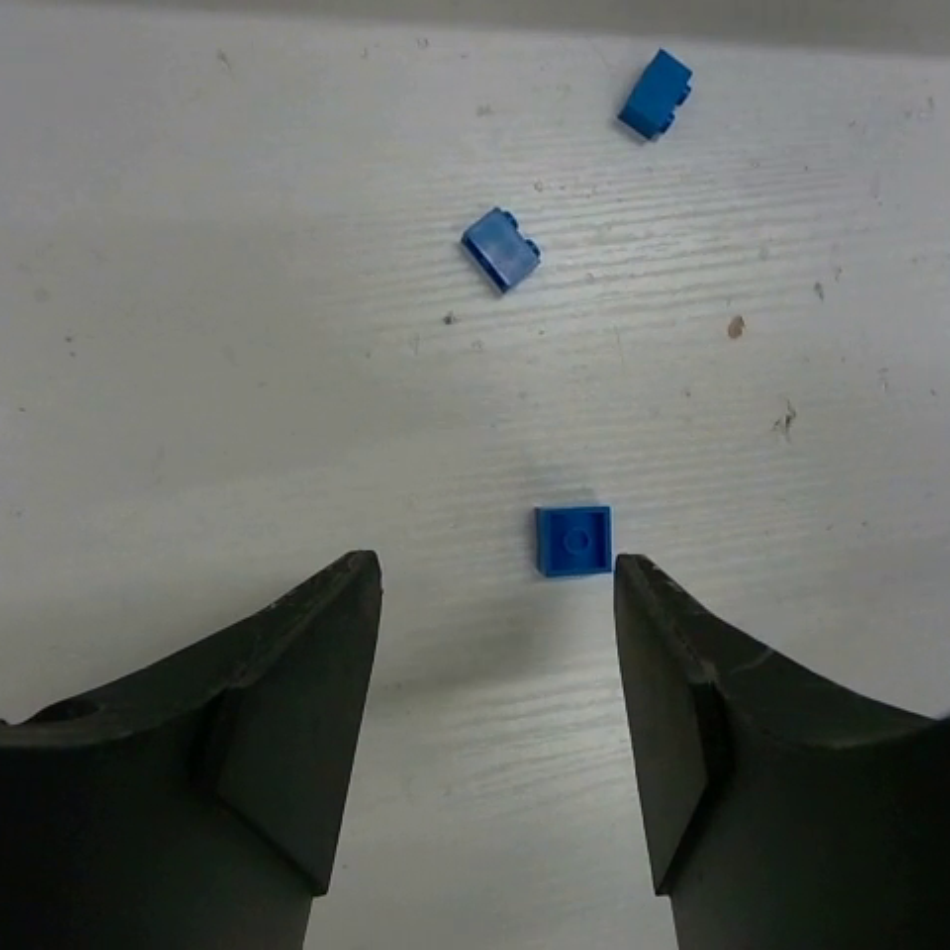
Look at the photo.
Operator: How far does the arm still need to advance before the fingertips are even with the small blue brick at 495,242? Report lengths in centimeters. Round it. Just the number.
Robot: 7
